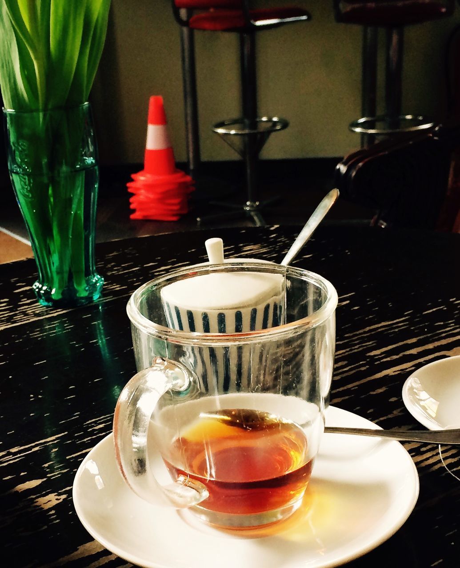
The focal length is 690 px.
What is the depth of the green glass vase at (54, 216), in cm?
67.4
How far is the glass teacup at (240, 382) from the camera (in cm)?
34.9
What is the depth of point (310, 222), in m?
0.587
